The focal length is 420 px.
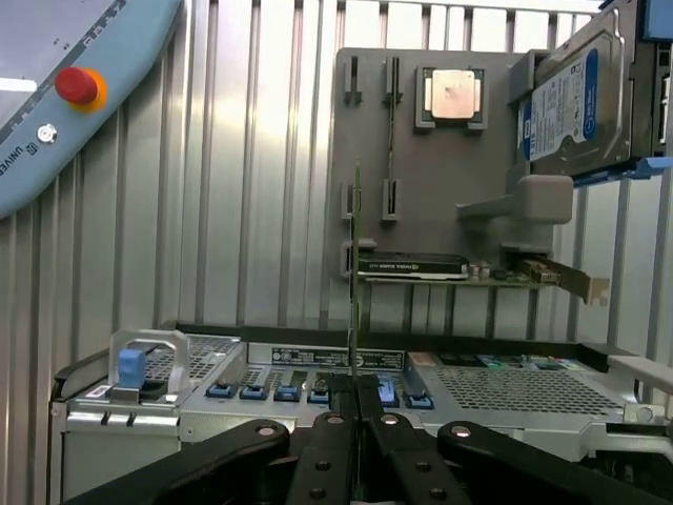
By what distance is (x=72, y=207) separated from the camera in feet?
1.277

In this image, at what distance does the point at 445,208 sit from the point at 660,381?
206mm

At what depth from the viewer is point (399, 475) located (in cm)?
8.1

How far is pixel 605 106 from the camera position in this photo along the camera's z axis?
10.03 inches

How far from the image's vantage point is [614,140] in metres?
0.246

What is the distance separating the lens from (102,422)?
0.227 m

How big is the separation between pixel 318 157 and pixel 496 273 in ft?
0.622

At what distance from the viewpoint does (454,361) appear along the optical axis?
356 mm

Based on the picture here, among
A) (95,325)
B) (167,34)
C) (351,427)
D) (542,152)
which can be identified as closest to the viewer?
(351,427)

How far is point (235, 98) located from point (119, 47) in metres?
0.102

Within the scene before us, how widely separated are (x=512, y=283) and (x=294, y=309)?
0.634 feet

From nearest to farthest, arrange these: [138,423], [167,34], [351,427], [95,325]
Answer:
[351,427] < [138,423] < [167,34] < [95,325]

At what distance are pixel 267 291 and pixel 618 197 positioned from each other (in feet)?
1.142

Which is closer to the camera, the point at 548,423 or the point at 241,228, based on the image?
the point at 548,423

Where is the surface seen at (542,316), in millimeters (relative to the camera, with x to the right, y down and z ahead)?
(199, 57, 396)

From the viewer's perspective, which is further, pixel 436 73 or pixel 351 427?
pixel 436 73

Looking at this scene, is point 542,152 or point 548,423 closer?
point 548,423

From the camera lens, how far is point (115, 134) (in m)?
0.387

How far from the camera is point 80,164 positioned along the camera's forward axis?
1.271ft

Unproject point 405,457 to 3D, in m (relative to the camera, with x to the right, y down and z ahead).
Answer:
(0.015, 0.042, 0.088)

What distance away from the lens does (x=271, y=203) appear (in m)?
0.390

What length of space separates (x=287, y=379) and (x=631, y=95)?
303 mm

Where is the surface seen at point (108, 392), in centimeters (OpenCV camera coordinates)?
(-13.0, 7.8, 23.6)
